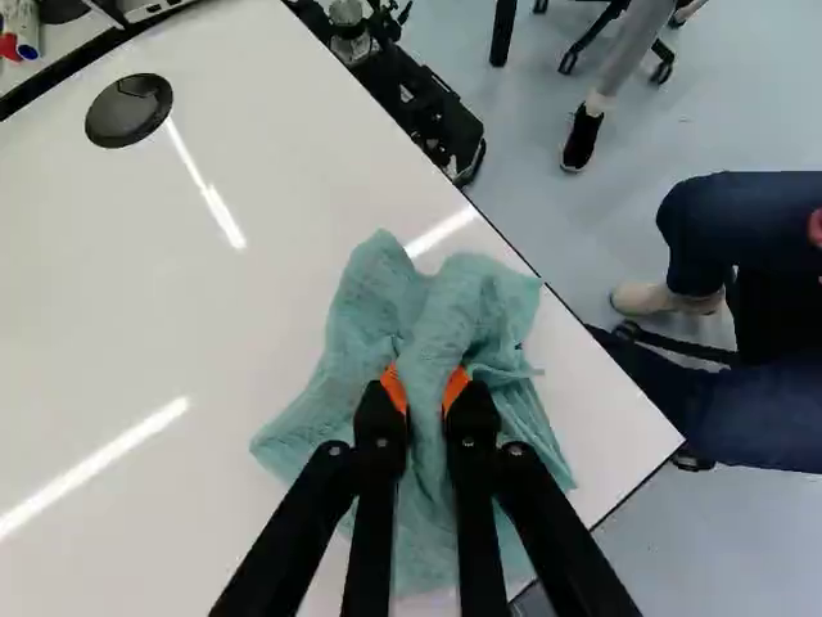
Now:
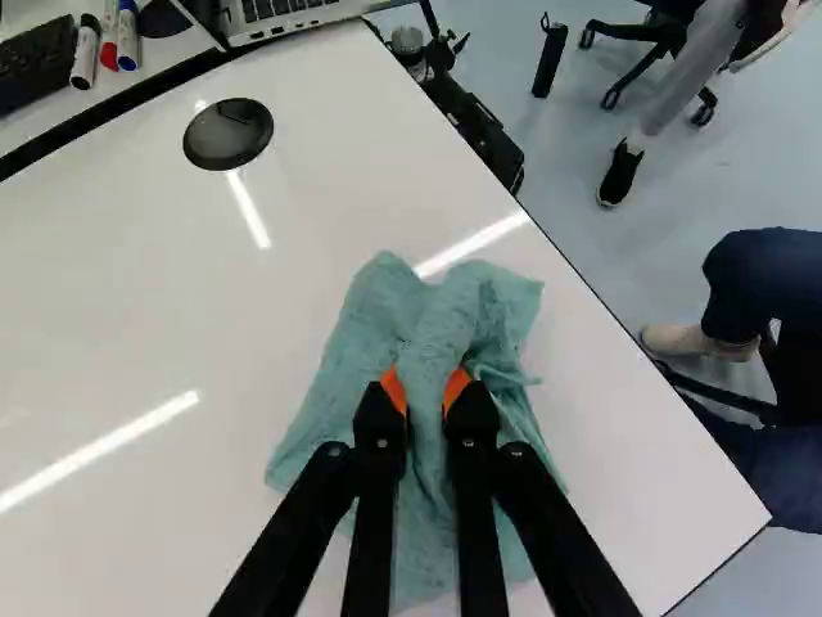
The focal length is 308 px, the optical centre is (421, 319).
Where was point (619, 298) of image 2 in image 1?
[588, 263]
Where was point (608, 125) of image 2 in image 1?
[567, 89]
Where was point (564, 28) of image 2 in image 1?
out of view
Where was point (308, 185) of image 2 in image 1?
[209, 154]
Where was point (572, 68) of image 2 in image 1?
[527, 34]
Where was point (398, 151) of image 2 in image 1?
[302, 110]
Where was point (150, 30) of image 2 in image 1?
[53, 16]
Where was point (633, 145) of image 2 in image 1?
[593, 108]
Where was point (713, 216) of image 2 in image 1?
[676, 173]
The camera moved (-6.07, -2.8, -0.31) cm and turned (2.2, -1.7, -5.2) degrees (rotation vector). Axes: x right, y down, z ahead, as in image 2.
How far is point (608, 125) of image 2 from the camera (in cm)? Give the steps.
Same point in image 1: (567, 89)
Lens distortion: small
Without the rotation = (567, 89) rotated by (-2.2, 1.7, 5.2) degrees = (594, 118)
Shift in x = 594 - 608 = -14 px
Pixels from centre = 594 - 421 = 173 px
Depth = (focal length · move right - pixels from centre · move ahead) / shift = (308 · (-6.07) - 173 · (-0.31)) / (-14) = (-1869.56 - (-53.63)) / (-14) = -1815.93 / (-14) = 129.7 cm
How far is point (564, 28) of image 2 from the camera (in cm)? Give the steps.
Same point in image 1: out of view, so can't triangulate
Depth ≈ 110.0 cm
